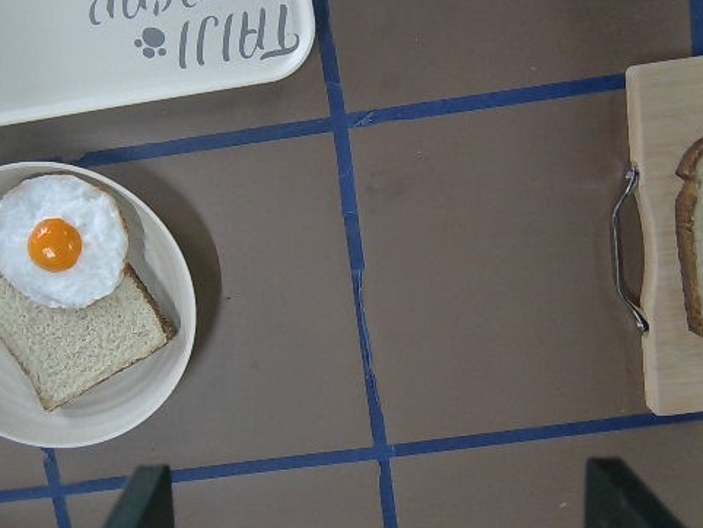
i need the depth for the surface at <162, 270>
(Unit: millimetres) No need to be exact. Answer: 466 millimetres
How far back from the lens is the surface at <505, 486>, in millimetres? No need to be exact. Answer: 506 millimetres
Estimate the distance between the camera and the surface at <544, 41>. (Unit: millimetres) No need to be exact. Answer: 434 millimetres
